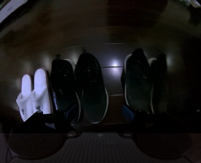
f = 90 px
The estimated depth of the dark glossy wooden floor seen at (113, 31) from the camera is 442 millimeters.
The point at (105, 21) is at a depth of 453 millimeters.
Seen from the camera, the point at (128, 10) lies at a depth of 467 millimeters.
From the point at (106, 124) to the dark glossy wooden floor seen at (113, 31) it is 462 millimeters.
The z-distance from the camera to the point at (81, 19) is 462 millimeters.
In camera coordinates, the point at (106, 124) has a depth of 364 millimeters.
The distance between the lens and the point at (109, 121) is 367 millimeters.
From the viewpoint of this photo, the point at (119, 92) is 393 millimeters away.
